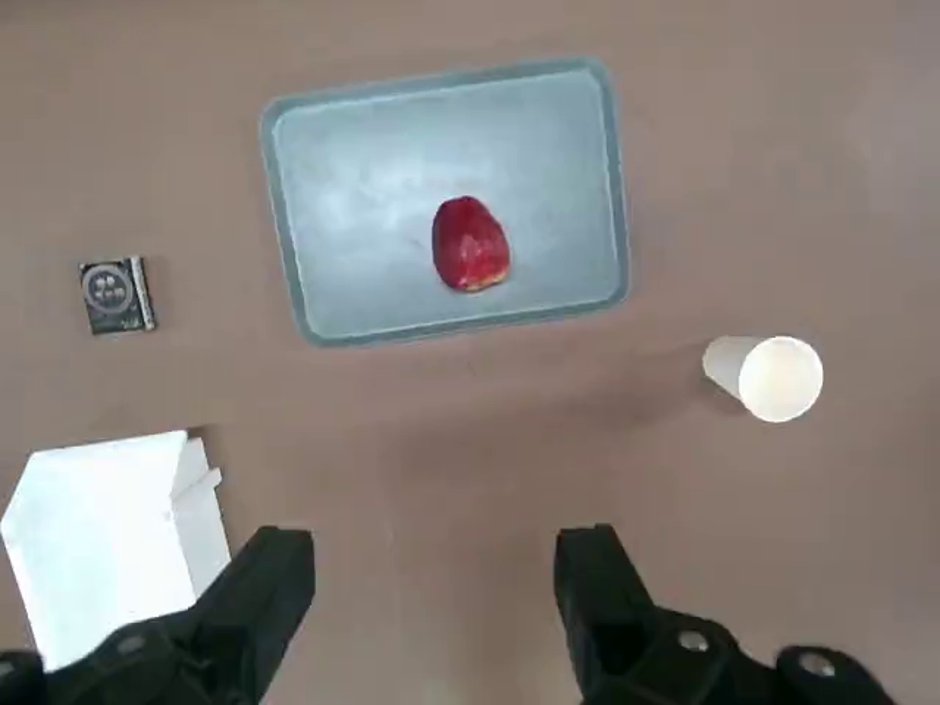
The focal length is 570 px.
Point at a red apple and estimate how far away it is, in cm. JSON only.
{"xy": [470, 247], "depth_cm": 50.3}
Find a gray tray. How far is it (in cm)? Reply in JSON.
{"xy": [369, 160], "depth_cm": 56.5}
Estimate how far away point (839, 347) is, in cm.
61.4
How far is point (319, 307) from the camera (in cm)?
58.9
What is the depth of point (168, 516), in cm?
51.1
